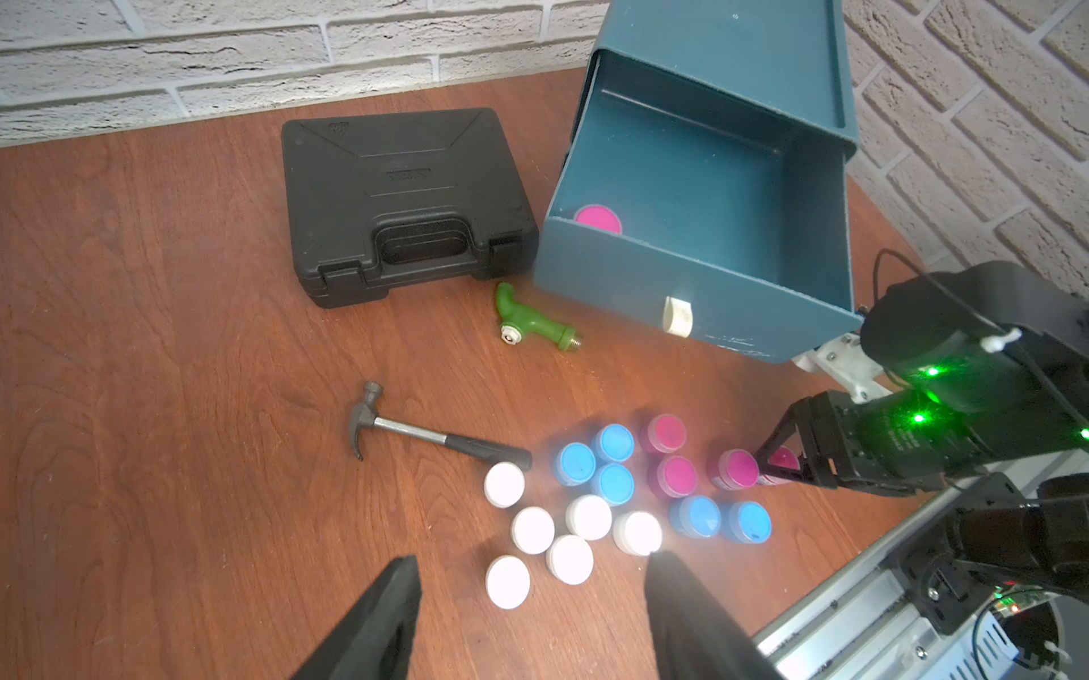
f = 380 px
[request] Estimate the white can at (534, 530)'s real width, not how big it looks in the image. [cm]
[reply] 3.6 centimetres
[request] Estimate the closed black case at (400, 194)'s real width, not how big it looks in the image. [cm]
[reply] 22.9 centimetres
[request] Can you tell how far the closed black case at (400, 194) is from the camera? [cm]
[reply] 38.4 centimetres
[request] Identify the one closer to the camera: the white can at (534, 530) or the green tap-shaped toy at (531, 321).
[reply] The white can
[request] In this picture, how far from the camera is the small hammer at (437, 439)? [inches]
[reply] 13.9 inches
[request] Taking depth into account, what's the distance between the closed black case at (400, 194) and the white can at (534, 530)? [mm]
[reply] 324 millimetres
